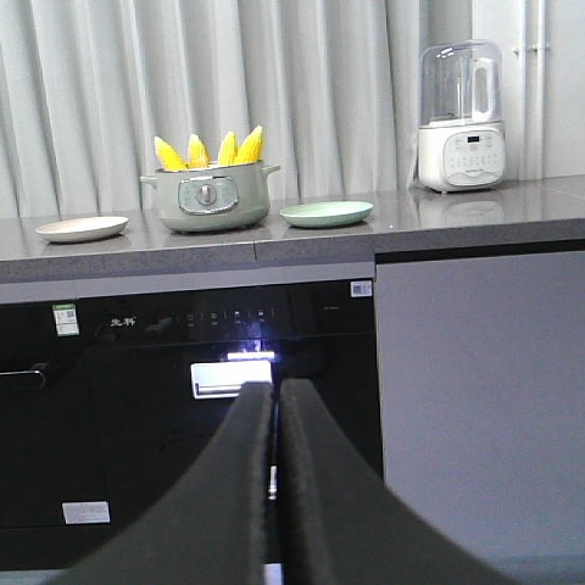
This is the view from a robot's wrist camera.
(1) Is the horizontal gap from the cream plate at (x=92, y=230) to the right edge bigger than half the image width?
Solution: Yes
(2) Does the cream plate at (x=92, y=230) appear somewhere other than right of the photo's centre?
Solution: Yes
